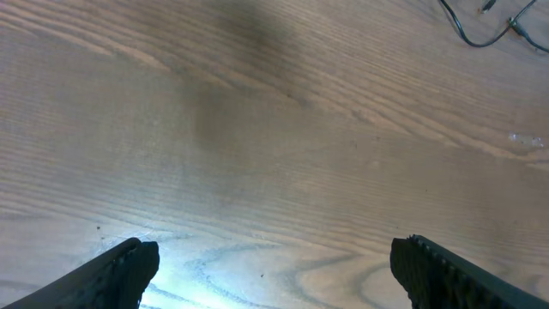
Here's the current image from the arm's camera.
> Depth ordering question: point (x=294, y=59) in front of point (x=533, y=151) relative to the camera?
Yes
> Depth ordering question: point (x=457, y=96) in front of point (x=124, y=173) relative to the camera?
No
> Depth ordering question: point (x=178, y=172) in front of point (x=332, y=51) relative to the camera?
Yes
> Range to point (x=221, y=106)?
338 mm
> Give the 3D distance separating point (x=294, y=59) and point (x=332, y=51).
59 mm
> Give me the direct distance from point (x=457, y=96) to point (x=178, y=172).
439 mm
